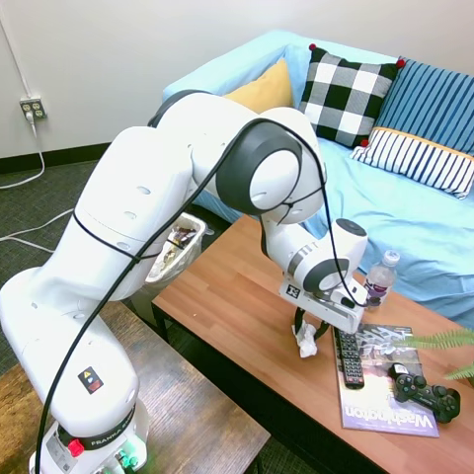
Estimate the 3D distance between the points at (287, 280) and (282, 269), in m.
0.14
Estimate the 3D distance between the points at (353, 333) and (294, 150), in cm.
59.5
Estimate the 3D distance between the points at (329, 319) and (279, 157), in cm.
59.8
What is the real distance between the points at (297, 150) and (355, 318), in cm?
54.6
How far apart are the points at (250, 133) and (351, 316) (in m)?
0.60
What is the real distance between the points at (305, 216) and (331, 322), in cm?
40.6
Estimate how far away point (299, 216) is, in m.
0.57
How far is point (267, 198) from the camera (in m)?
0.41
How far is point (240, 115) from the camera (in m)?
0.42
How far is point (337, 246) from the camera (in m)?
0.74
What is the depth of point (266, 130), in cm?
39.5
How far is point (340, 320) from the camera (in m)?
0.87
